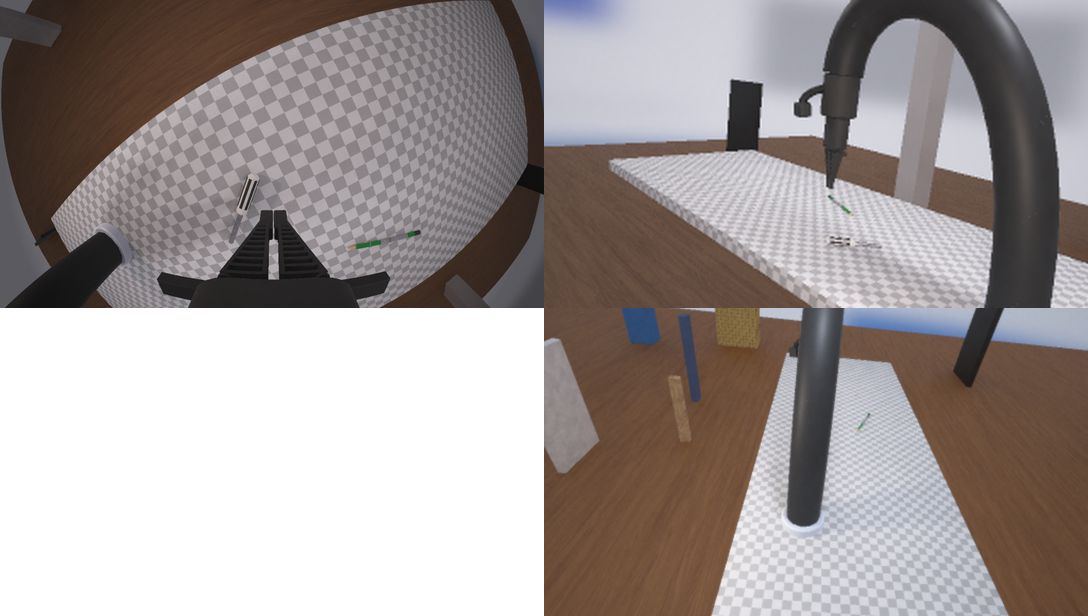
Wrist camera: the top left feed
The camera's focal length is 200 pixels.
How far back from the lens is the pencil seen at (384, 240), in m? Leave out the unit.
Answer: 0.237
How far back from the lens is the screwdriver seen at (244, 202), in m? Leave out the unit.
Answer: 0.220
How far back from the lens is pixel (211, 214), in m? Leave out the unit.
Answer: 0.240
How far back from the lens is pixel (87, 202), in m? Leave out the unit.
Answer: 0.247
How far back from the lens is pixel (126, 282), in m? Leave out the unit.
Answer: 0.276
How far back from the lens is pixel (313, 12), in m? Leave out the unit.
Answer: 0.847
